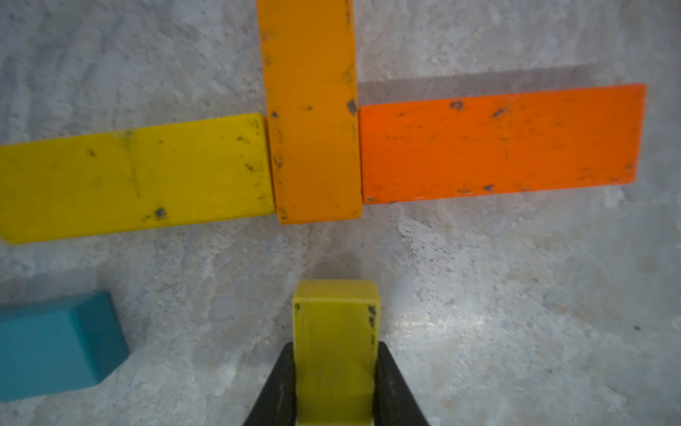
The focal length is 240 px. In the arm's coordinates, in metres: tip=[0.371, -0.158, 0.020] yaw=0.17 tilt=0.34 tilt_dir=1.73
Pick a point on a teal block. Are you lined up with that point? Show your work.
Teal block: pixel (62, 342)
Spot straight below the gripper: (336, 351)
Error right in the picture ≈ -0.095 m
Error up in the picture ≈ 0.012 m
Picture right, in the arm's axes = (cos(yaw), sin(yaw)) = (cos(0.17), sin(0.17)) = (0.986, 0.169)
Picture up, in the arm's axes = (-sin(yaw), cos(yaw)) = (-0.169, 0.986)
Move = error right · picture right + error up · picture up = -0.095 · (0.986, 0.169) + 0.012 · (-0.169, 0.986) = (-0.096, -0.004) m
New position = tip + move = (0.371, -0.158) + (-0.096, -0.004) = (0.275, -0.162) m
Distance to move = √((-0.096)² + (-0.004)²) = 0.096 m
Lined up (within 0.02 m)? 0.096 ≥ 0.02, so no
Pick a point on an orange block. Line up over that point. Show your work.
Orange block: pixel (464, 147)
Spot straight below the gripper: (336, 351)
Error right in the picture ≈ 0.040 m
Error up in the picture ≈ 0.072 m
Picture right, in the arm's axes = (cos(yaw), sin(yaw)) = (cos(0.17), sin(0.17)) = (0.986, 0.169)
Picture up, in the arm's axes = (-sin(yaw), cos(yaw)) = (-0.169, 0.986)
Move = error right · picture right + error up · picture up = 0.040 · (0.986, 0.169) + 0.072 · (-0.169, 0.986) = (0.027, 0.078) m
New position = tip + move = (0.371, -0.158) + (0.027, 0.078) = (0.398, -0.080) m
Distance to move = √(0.027² + 0.078²) = 0.083 m
Lined up before moving (within 0.02 m)? 0.083 ≥ 0.02, so no
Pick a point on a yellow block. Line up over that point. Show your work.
Yellow block: pixel (183, 173)
Spot straight below the gripper: (336, 351)
Error right in the picture ≈ -0.047 m
Error up in the picture ≈ 0.066 m
Picture right, in the arm's axes = (cos(yaw), sin(yaw)) = (cos(0.17), sin(0.17)) = (0.986, 0.169)
Picture up, in the arm's axes = (-sin(yaw), cos(yaw)) = (-0.169, 0.986)
Move = error right · picture right + error up · picture up = -0.047 · (0.986, 0.169) + 0.066 · (-0.169, 0.986) = (-0.057, 0.057) m
New position = tip + move = (0.371, -0.158) + (-0.057, 0.057) = (0.314, -0.101) m
Distance to move = √((-0.057)² + 0.057²) = 0.081 m
Lined up before moving (within 0.02 m)? 0.081 ≥ 0.02, so no
